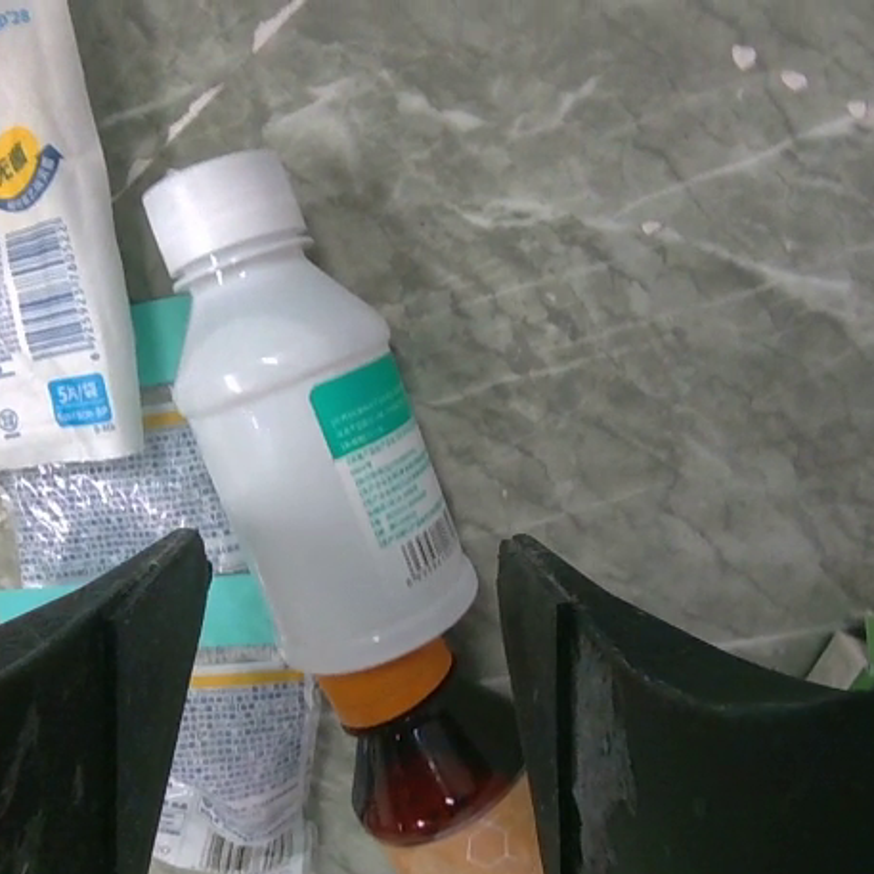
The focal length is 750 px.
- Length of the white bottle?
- 9.9 cm
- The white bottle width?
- 4.1 cm
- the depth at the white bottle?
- 13.6 cm
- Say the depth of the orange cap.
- 15.5 cm
